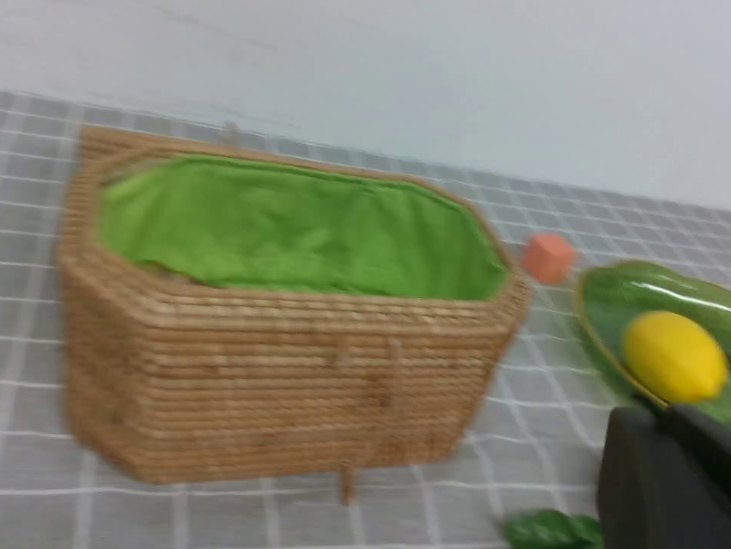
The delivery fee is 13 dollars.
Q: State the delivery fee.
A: The delivery fee is 13 dollars.
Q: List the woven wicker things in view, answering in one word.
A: Basket
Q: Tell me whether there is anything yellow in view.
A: Yes, there is.
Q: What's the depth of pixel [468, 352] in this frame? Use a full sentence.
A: From the look of it, pixel [468, 352] is 39.9 cm from the camera.
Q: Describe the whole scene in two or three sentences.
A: A brown woven basket with a bright green lining stands on a grey surface with pale grid lines. To its right are a small orange-red object and a green dish holding a rounded yellow item. A pale wall is behind, and a dark gripper part and a green object show near the bottom right.
